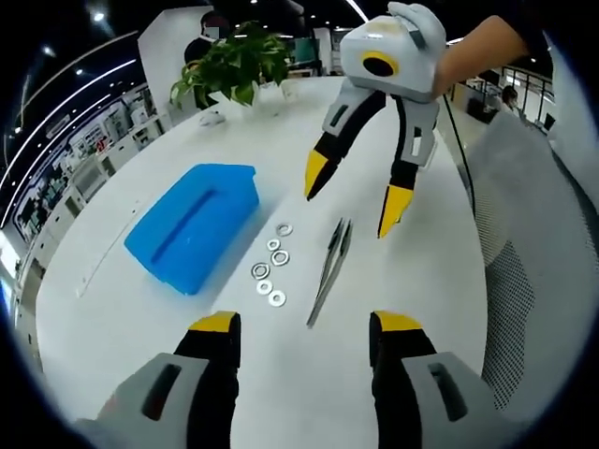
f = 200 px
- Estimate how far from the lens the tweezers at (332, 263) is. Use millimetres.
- The camera is 188 millimetres from the tweezers at (332, 263).
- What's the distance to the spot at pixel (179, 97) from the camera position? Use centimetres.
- Its depth is about 39.8 centimetres.
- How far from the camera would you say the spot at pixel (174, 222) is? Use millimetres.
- Approximately 244 millimetres.
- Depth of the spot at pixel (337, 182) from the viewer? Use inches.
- 10.7 inches.
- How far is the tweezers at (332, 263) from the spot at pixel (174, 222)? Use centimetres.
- Looks like 22.7 centimetres.
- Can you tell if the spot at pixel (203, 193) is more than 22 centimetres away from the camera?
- yes
